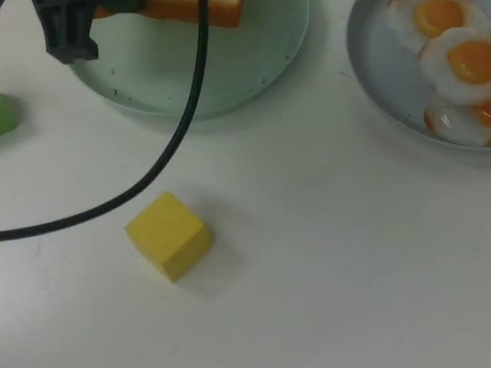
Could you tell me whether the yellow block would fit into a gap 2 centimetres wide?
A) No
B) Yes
A
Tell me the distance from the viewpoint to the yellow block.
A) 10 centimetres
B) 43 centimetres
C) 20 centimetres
B
